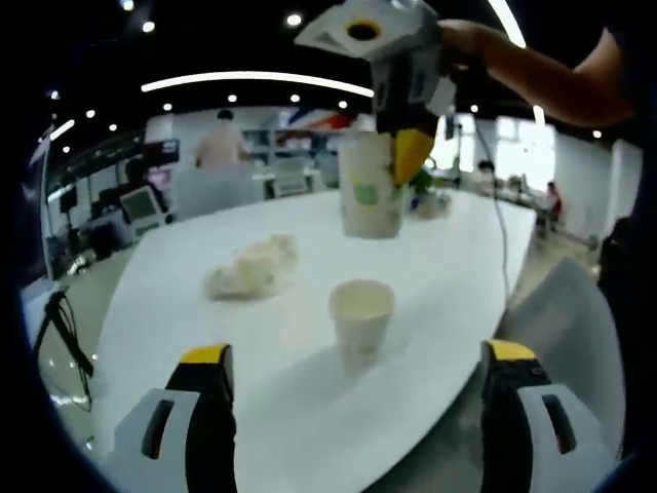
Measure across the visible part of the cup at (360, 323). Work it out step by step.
True size ≈ 5.7 cm
Edge pixels: (334, 323), (388, 323)
Apparent size = 388 − 334 = 54 px
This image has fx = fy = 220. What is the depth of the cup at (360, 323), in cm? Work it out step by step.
Depth = focal length × true size / apparent size = 220 × 5.7 / 54 = 23.2 cm
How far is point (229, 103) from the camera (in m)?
3.595
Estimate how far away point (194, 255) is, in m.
0.517
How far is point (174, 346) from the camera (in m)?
0.229
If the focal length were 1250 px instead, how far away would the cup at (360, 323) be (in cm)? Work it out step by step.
Depth = focal length × true size / apparent size = 1250 × 5.7 / 54 = 131.9 cm
